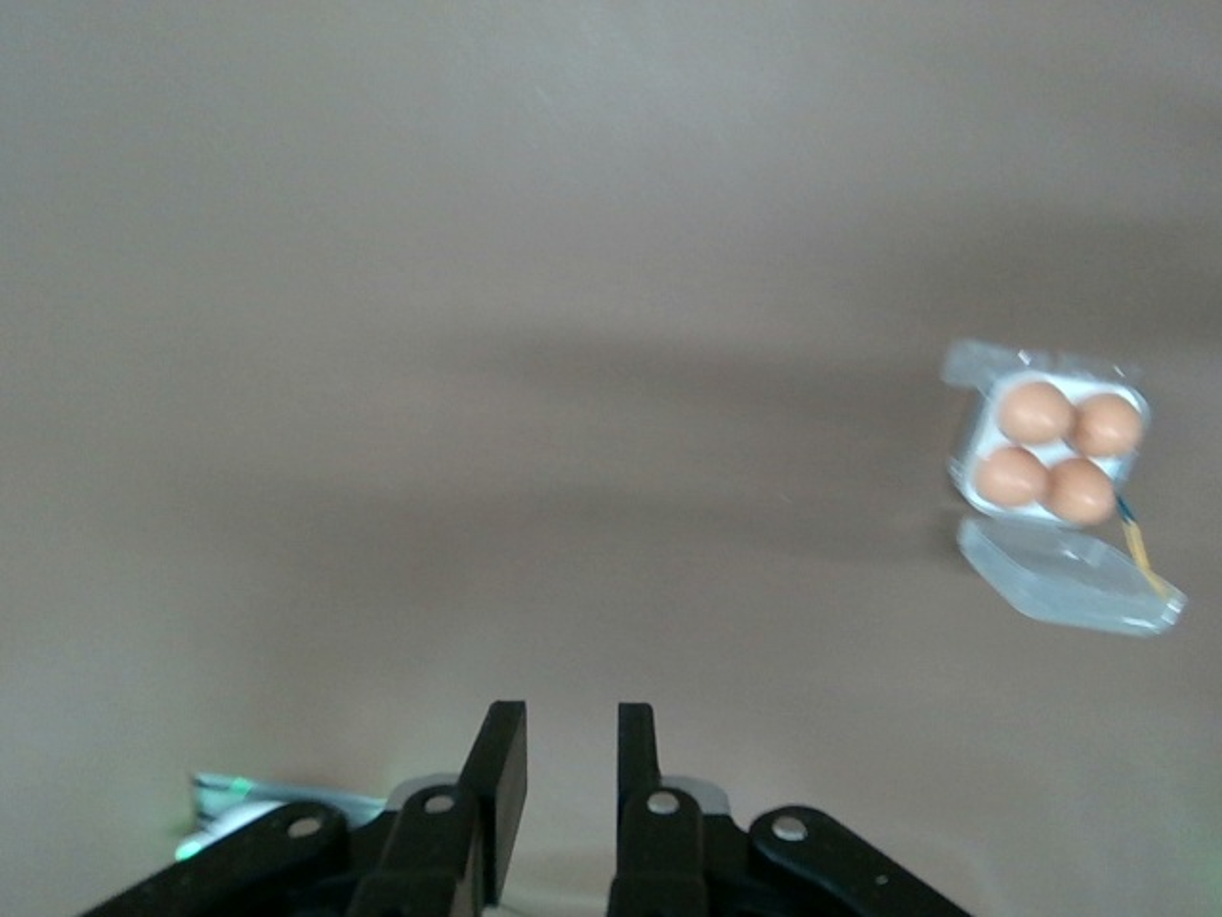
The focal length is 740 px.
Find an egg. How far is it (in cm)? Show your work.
Position in the image: (1079, 488)
Edge pixels: (1075, 522), (1089, 459)
Size in the image = sqrt((1089 - 1075)**2 + (522 - 459)**2) = 65 px
Actual size ~ 4.2 cm
Depth = focal length * actual size / size in the image = 740 * 4.2 / 65 = 47.8 cm
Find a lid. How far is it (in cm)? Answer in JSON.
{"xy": [1054, 587], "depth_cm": 42.1}
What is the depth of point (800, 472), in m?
0.526
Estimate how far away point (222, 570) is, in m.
0.564
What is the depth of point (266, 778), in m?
0.641
